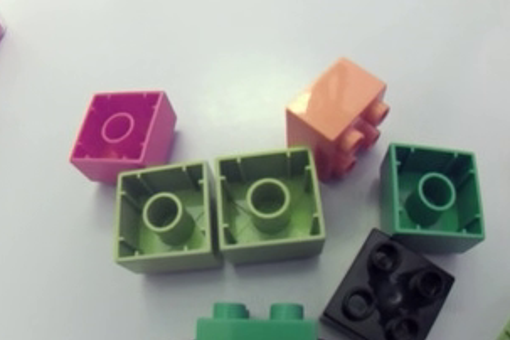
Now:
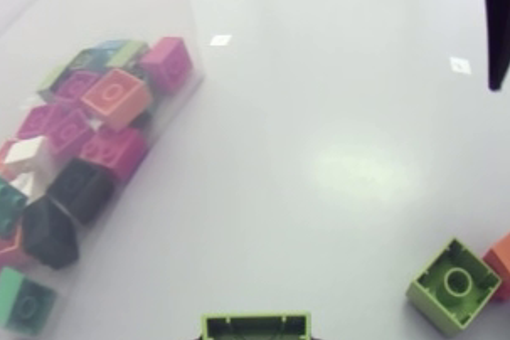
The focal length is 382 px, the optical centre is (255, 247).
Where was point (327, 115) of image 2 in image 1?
[120, 28]
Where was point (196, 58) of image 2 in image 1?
[0, 18]
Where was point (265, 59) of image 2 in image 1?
out of view
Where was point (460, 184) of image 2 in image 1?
[271, 55]
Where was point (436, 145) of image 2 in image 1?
[242, 23]
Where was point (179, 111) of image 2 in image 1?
out of view
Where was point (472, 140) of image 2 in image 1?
[287, 9]
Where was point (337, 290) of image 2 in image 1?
hidden
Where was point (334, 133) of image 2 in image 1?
[125, 43]
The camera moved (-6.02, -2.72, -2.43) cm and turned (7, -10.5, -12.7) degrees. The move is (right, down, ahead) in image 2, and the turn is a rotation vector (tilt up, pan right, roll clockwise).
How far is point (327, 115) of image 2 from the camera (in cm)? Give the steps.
Match in image 1: (120, 28)
Lens distortion: too large to triangulate
Estimated depth ≈ 22.9 cm
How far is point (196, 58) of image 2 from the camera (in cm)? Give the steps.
Match in image 1: (0, 18)
Lens distortion: too large to triangulate
Estimated depth ≈ 24.7 cm
